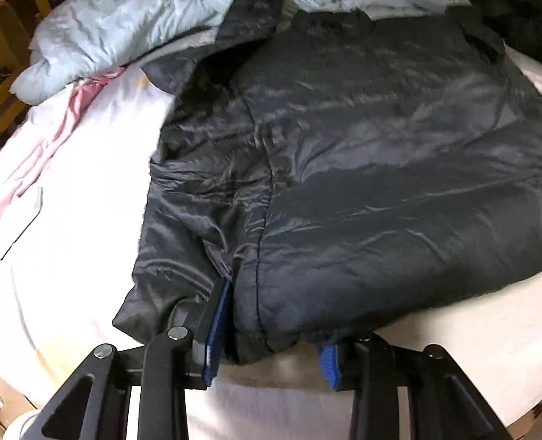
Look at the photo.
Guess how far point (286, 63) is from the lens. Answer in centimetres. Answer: I'd say 28.7 centimetres.
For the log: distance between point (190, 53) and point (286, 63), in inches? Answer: That's roughly 5.6 inches.
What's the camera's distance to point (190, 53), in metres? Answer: Its depth is about 0.299 metres.
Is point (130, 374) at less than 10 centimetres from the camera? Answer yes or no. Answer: yes
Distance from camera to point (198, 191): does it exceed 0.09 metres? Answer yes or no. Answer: yes
